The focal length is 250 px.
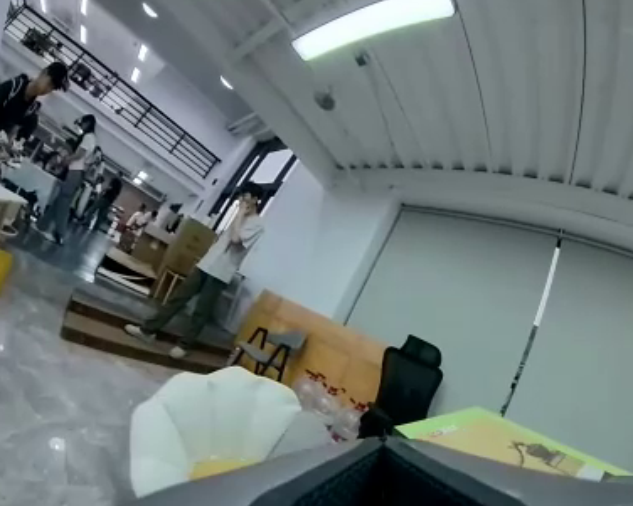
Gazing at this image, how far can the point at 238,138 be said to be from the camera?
23.260 ft

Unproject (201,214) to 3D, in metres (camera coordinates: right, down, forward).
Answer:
(-2.745, -0.980, 6.234)

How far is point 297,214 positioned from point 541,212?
8.807 feet

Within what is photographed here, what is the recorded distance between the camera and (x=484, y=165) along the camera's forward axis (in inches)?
75.04

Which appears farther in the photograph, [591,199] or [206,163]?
[206,163]

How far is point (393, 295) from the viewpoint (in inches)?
85.27

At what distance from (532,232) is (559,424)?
60.58 inches

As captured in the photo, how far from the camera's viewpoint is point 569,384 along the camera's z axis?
3.188ft

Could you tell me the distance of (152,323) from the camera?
6.413ft

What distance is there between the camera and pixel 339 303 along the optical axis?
2.259m

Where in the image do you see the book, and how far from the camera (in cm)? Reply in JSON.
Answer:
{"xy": [517, 441], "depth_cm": 15.4}

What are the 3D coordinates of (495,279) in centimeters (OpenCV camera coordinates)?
(139.1, 15.2, 167.8)

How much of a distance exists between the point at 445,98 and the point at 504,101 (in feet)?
1.360

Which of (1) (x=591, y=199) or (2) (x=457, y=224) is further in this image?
(2) (x=457, y=224)

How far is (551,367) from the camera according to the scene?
1.105 meters

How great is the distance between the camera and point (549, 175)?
1.512 metres

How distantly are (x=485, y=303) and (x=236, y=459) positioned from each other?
1.888 metres
